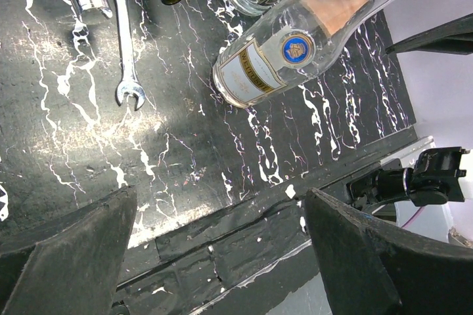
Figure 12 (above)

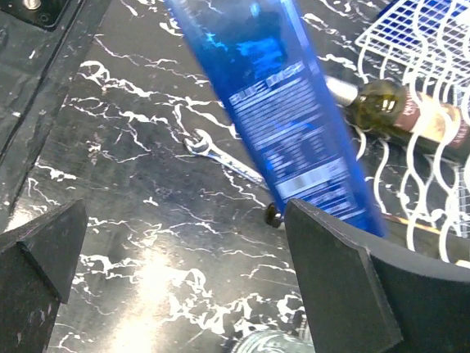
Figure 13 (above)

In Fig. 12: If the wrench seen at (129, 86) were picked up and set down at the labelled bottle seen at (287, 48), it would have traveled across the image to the right.
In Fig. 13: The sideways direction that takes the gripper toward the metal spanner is right.
